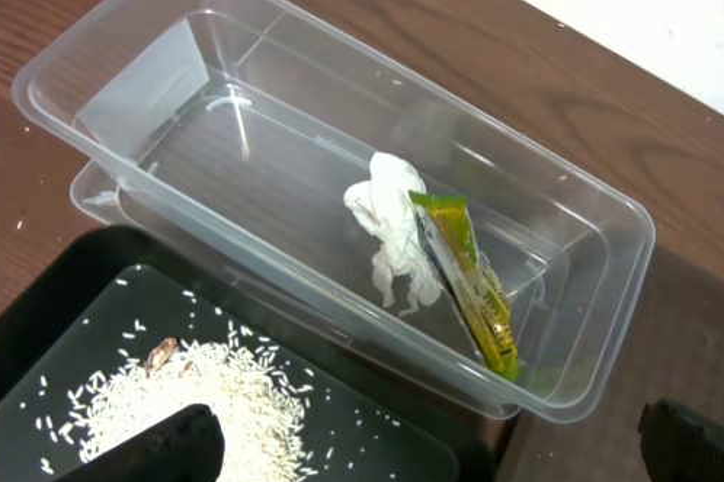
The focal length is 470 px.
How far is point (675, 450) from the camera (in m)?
0.078
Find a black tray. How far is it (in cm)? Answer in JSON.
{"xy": [41, 341], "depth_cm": 27.1}
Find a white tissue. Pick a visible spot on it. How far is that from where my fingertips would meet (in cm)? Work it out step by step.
Where the fingertips would meet: pixel (423, 427), depth ~ 9.5 cm
White tissue: pixel (377, 201), depth ~ 31.1 cm
Ahead = object depth - fingertip depth = 31.1 - 9.5 = 21.6 cm
Right of the fingertips ~ -3.2 cm
Down from the fingertips ~ -7.3 cm
Distance = sqrt(ahead**2 + right**2 + down**2) = sqrt(21.6**2 + (-3.2)**2 + (-7.3)**2) = 23.0 cm
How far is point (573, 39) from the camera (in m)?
0.464
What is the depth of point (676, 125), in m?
0.450
